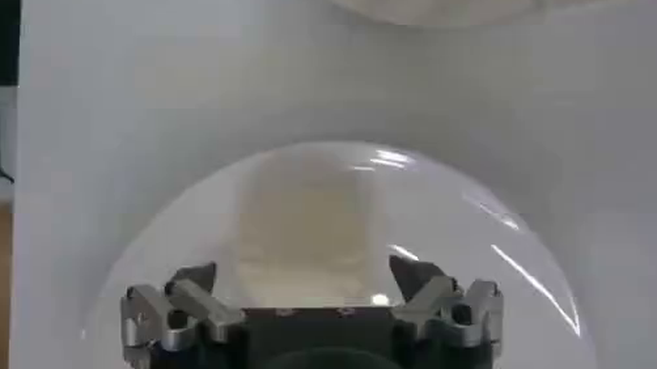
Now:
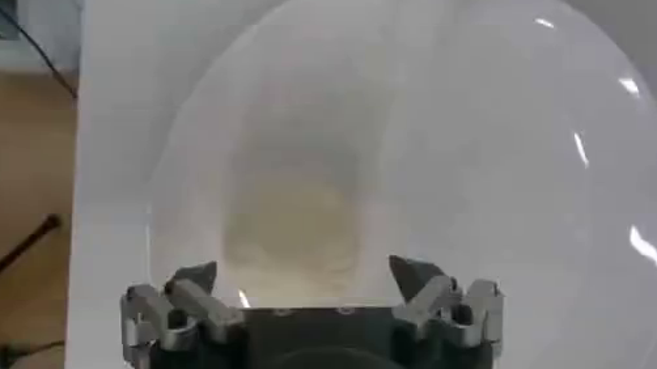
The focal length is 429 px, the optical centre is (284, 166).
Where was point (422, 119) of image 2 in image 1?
[328, 266]
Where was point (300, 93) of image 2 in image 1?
[211, 256]
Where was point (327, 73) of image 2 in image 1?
[234, 235]
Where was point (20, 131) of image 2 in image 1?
[9, 256]
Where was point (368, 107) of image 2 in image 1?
[276, 261]
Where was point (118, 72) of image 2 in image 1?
[47, 252]
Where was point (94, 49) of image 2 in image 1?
[25, 233]
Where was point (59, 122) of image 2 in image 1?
hidden
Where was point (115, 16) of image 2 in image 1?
[42, 202]
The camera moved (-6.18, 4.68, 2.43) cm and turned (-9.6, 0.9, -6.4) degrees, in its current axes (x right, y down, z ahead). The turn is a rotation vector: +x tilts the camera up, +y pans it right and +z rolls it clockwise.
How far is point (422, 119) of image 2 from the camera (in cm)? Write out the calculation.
Match in image 1: (328, 266)
Lens distortion: small
With the camera's turn undone = (328, 266) rotated by (9.6, -0.9, 6.4) degrees = (313, 196)
Shift in x = 313 - 422 = -109 px
Pixels from centre = 313 - 284 = 29 px
Depth = (focal length * move right - pixels from centre * move ahead) / shift = (429 * (-6.18) - 29 * 2.43) / (-109) = (-2651.22 - 70.47) / (-109) = -2721.69 / (-109) = 25.0 cm
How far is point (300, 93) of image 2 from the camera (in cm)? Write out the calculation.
Match in image 1: (211, 256)
Lens distortion: small
With the camera's turn undone = (211, 256) rotated by (9.6, -0.9, 6.4) degrees = (200, 174)
Shift in x = 200 - 300 = -100 px
Pixels from centre = 200 - 284 = -84 px
Depth = (focal length * move right - pixels from centre * move ahead) / shift = (429 * (-6.18) - (-84) * 2.43) / (-100) = (-2651.22 - (-204.12)) / (-100) = -2447.1 / (-100) = 24.5 cm
